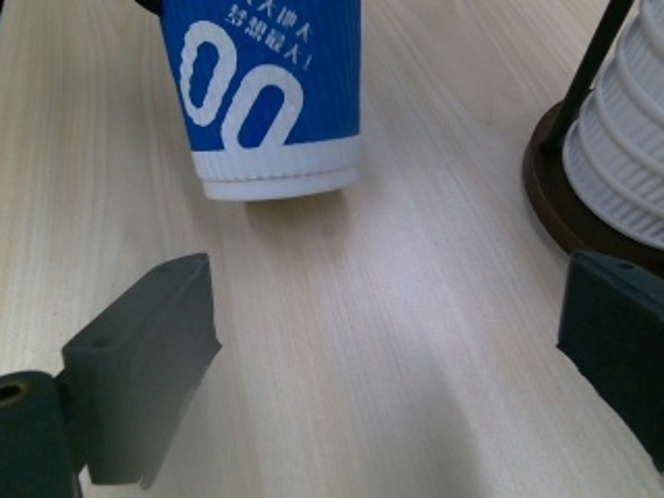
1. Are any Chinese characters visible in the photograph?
Yes, Chinese characters are visible near the top of the photograph.
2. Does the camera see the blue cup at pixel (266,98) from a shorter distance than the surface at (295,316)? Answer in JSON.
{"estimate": true}
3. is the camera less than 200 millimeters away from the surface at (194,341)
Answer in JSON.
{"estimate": true}
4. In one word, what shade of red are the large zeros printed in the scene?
White
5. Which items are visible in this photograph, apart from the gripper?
Blue cup, ribbed pale object on a dark round base, wood-grain surface.
